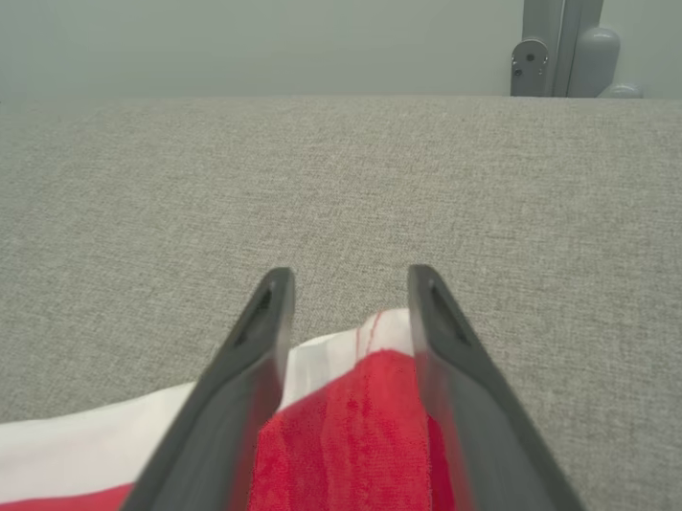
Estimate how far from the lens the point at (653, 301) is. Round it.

approx. 15 centimetres

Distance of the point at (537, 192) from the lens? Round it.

approx. 18 centimetres

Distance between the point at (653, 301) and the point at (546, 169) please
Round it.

approx. 7 centimetres

